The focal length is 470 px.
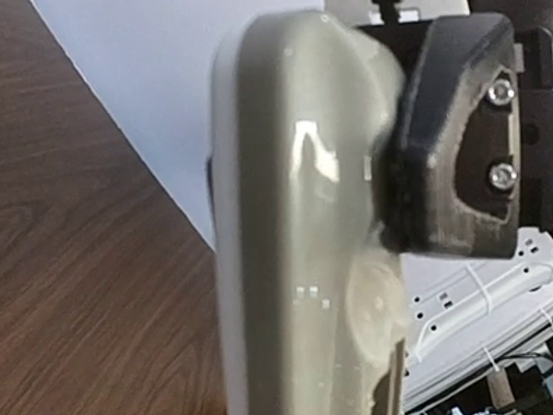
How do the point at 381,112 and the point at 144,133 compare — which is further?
the point at 144,133

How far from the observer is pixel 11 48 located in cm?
44.0

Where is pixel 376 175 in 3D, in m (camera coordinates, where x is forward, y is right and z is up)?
(0.062, 0.013, 0.004)

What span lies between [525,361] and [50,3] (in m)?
0.94

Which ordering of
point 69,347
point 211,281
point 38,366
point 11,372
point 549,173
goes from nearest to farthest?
point 549,173 → point 11,372 → point 38,366 → point 69,347 → point 211,281

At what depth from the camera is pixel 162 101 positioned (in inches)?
24.98

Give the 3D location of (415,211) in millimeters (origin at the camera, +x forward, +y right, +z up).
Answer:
(66, 20, -1)

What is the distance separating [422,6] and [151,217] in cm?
43.9

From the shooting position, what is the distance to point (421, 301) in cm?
42.7

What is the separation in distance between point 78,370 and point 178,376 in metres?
0.11

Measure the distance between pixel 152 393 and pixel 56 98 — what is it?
331mm

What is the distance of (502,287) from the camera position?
415mm

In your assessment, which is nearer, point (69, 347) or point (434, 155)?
point (434, 155)

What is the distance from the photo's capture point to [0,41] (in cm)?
42.6

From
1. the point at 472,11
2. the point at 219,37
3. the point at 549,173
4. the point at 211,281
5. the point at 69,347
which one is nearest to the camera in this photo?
the point at 549,173

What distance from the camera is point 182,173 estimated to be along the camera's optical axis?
2.140 ft

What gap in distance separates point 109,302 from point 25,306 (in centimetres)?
8.9

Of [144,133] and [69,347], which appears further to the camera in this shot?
[144,133]

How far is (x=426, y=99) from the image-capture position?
72 mm

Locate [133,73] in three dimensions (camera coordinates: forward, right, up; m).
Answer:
(0.628, -0.204, 0.189)

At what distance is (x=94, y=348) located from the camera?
0.32 metres

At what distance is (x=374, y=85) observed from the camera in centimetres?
6.2

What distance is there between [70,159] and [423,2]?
39.5 cm
